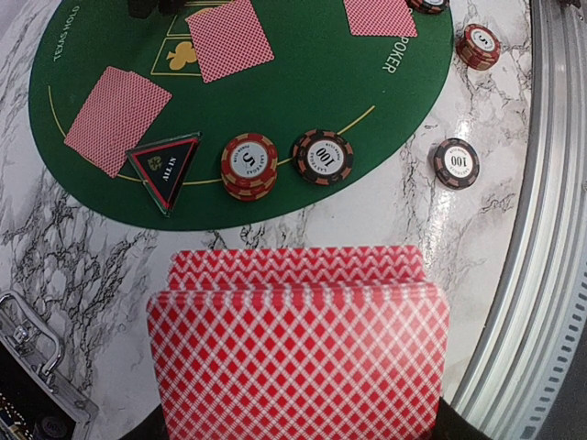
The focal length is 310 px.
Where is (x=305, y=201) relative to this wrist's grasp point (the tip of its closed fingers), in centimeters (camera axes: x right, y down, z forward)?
(0.4, -7.1, 13.1)

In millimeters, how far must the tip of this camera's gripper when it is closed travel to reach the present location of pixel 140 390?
205

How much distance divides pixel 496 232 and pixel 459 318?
0.077 metres

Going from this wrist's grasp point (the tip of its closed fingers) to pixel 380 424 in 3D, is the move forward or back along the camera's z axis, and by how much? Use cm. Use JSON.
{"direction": "back", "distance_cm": 3.5}

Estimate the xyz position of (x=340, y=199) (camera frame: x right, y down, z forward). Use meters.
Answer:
(0.031, -0.020, 0.226)

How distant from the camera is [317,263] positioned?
0.226 feet

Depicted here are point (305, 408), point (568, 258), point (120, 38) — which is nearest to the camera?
point (305, 408)

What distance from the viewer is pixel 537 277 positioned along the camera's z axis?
21.7cm

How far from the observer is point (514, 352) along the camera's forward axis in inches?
8.35

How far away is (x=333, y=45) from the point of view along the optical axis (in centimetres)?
23.5

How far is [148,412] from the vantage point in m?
0.215

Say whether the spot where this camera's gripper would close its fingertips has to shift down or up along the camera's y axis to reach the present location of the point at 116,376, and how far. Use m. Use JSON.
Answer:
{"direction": "down", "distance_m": 0.079}

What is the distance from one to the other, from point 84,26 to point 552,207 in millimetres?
530

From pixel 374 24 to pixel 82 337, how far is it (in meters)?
0.390

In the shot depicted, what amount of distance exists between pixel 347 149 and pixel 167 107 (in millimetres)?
154

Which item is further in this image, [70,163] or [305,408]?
[70,163]

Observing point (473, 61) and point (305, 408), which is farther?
point (473, 61)

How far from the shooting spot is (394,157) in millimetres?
227

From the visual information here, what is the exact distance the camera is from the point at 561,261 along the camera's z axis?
0.217 metres

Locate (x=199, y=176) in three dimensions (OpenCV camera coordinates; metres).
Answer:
(-0.076, -0.038, 0.227)

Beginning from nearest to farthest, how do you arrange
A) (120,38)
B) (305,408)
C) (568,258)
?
(305,408) < (568,258) < (120,38)

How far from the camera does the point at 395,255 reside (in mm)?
69

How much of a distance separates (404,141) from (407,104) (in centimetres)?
3.3

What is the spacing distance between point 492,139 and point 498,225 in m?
0.074

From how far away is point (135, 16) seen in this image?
0.162m

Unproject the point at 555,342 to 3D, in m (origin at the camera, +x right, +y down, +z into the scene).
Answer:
(0.244, 0.111, 0.210)
